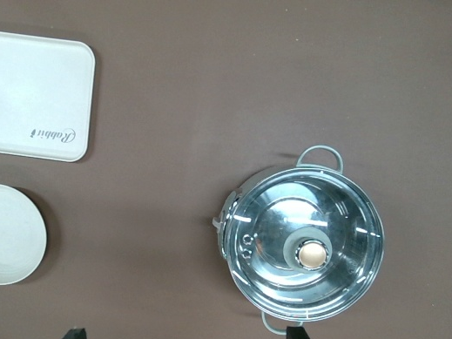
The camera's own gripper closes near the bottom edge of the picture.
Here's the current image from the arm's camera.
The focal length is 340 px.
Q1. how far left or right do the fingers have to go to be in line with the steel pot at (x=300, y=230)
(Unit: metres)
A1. About 0.144 metres right.

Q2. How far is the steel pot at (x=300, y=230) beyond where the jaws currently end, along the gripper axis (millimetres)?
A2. It's 316 millimetres.

